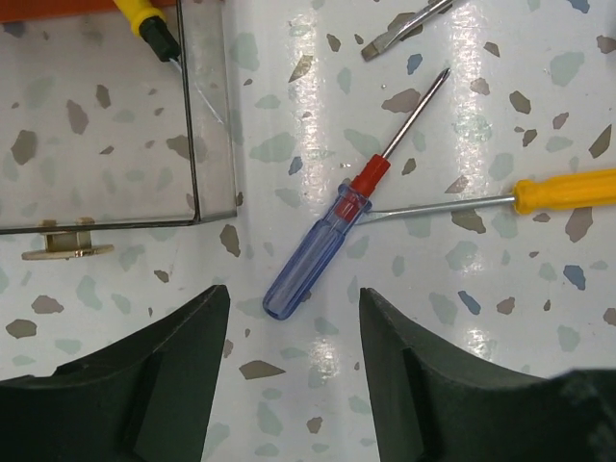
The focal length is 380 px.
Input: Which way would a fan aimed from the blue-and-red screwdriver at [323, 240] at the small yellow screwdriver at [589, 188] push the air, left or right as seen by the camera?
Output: right
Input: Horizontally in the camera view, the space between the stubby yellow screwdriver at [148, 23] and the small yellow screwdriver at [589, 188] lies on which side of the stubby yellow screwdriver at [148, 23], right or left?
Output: right
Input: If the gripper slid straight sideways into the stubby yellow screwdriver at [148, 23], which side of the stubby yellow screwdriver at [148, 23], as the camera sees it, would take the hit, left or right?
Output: right
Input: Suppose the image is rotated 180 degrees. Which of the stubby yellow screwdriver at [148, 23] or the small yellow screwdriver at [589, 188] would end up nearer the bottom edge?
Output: the stubby yellow screwdriver
